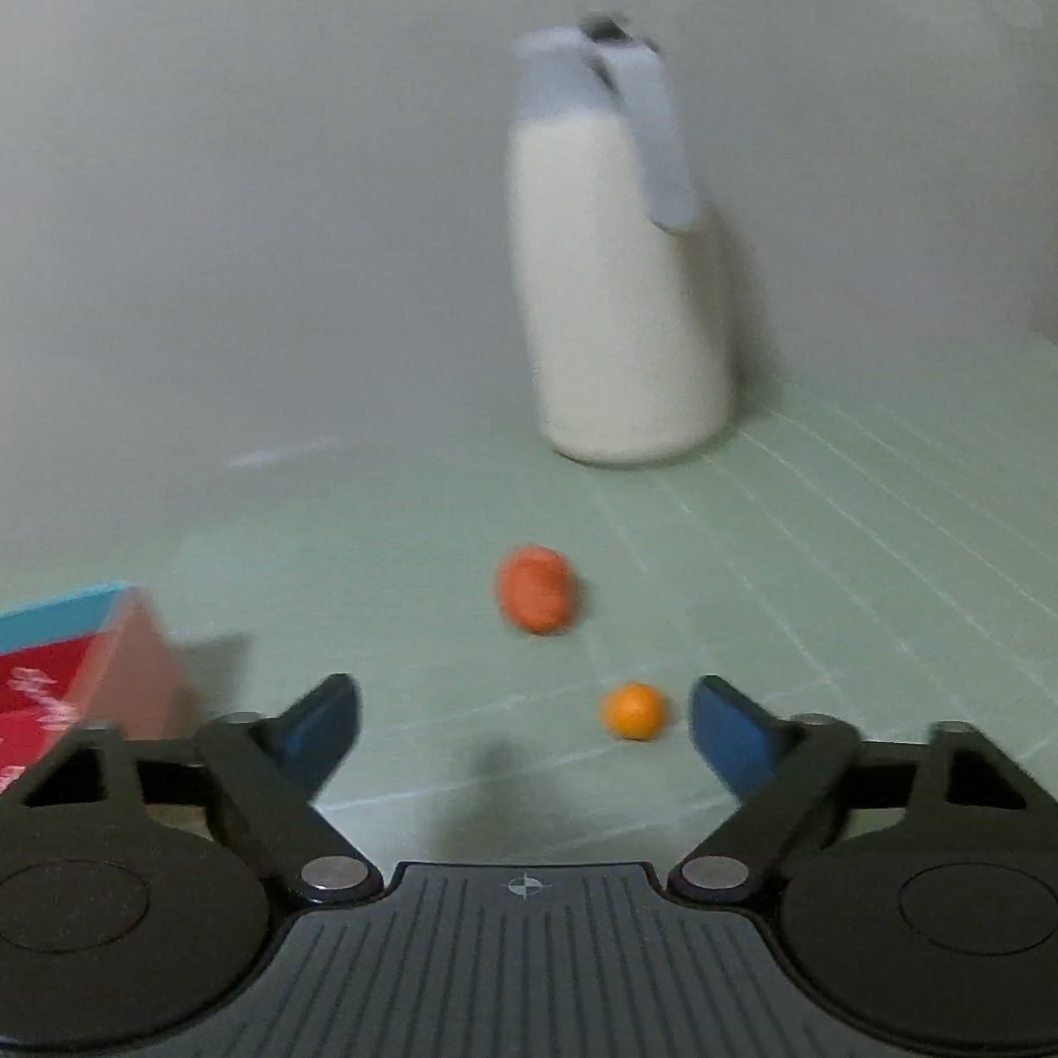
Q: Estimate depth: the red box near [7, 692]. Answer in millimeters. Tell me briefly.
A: Looking through the camera, the red box near [7, 692] is about 247 mm away.
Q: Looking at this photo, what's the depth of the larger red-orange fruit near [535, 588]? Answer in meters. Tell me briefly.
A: From the viewpoint of this photo, the larger red-orange fruit near [535, 588] is 0.257 m away.
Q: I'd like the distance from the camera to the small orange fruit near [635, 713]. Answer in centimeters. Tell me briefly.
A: From the viewpoint of this photo, the small orange fruit near [635, 713] is 19.9 cm away.
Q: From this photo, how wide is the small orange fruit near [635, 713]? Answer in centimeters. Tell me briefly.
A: In reality, the small orange fruit near [635, 713] is 2.2 cm wide.
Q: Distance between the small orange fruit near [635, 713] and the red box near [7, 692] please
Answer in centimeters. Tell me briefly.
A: From the small orange fruit near [635, 713] to the red box near [7, 692] it is 30.4 cm.
